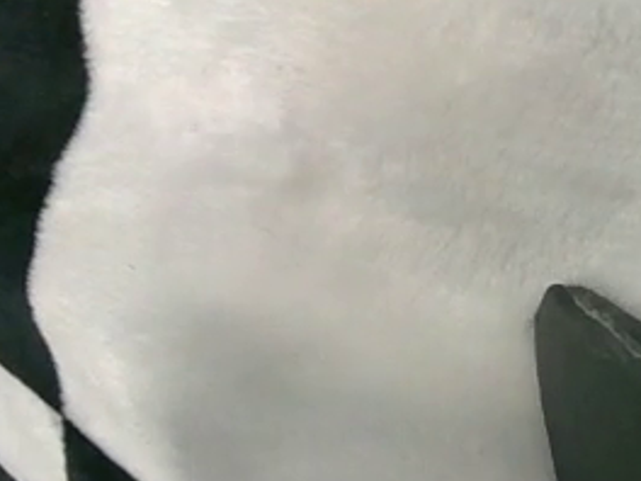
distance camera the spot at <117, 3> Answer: 200 millimeters.
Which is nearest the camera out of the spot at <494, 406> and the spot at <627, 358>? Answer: The spot at <627, 358>.
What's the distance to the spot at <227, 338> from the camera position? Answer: 183 millimeters.
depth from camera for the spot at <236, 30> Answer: 174 millimeters.
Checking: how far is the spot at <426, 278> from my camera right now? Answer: 156 millimeters.
